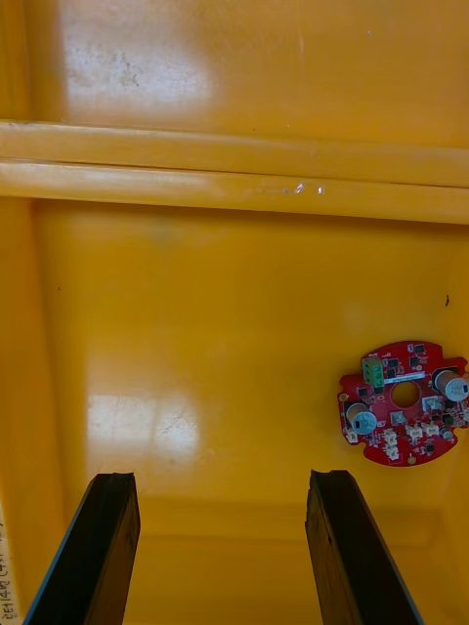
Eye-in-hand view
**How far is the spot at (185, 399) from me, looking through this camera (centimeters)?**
Roughly 27 centimeters from the viewpoint.

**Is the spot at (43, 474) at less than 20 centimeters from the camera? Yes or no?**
no

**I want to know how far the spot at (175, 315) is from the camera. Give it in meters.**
The spot at (175, 315) sits about 0.25 meters away.

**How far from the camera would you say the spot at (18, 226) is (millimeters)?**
Close to 216 millimeters.

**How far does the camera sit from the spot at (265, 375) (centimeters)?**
The camera is 26 centimeters from the spot at (265, 375).

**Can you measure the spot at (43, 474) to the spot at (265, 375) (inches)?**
Estimated: 7 inches.

